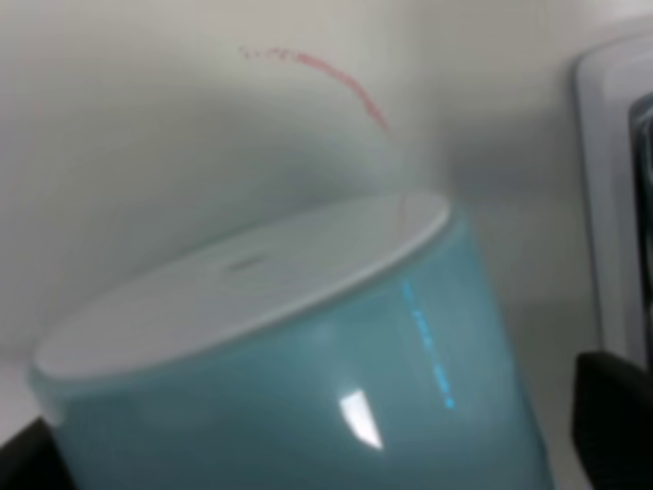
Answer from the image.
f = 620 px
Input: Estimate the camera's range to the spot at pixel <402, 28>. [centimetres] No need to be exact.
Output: 13 cm
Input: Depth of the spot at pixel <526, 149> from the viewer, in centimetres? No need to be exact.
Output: 14 cm
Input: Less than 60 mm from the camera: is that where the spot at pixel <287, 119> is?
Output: No
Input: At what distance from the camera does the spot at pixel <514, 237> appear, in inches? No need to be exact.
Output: 5 in
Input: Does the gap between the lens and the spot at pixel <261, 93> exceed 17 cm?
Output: No
